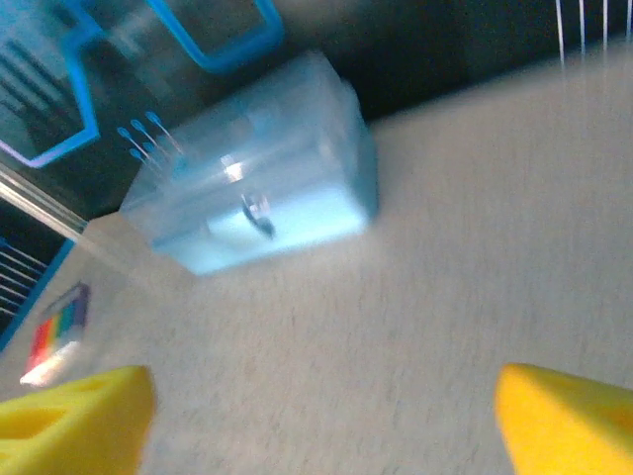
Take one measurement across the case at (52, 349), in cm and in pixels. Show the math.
Actual size ≈ 15.8 cm
Endpoints: (41, 386), (74, 285)
Size in the image = √((74 - 41)² + (386 - 285)²) = 106 px
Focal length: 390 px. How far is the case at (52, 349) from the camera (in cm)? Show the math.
Depth = focal length · actual size / size in the image = 390 · 15.8 / 106 = 58.1 cm
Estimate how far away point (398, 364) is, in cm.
29.7
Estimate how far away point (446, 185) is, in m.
0.381
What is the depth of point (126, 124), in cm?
60.0
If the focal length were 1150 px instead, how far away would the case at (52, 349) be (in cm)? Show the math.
Depth = focal length · actual size / size in the image = 1150 · 15.8 / 106 = 171.4 cm
